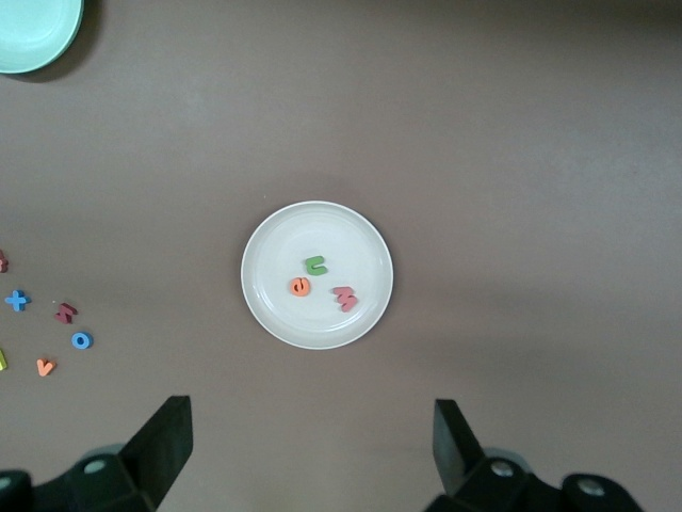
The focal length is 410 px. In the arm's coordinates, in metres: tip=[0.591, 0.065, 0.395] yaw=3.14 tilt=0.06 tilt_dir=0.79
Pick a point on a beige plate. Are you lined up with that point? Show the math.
Beige plate: at (309, 320)
Where the gripper would land: (344, 256)
Gap right in the image: about -0.050 m
Gap up in the image: about -0.089 m
Image right, in the arm's axes = (cos(yaw), sin(yaw)) = (cos(3.14), sin(3.14)) = (-1.000, 0.002)
Image up, in the arm's axes = (-sin(yaw), cos(yaw)) = (-0.002, -1.000)
Move = gap right * image right + gap up * image up = -0.050 * (-1.000, 0.002) + (-0.089) * (-0.002, -1.000) = (0.050, 0.089) m
Goal = tip + move = (0.591, 0.065) + (0.050, 0.089) = (0.641, 0.154) m
Length of the move = sqrt(0.050^2 + 0.089^2) = 0.102 m
Lined up (within 0.02 m)? 0.102 >= 0.02, so no
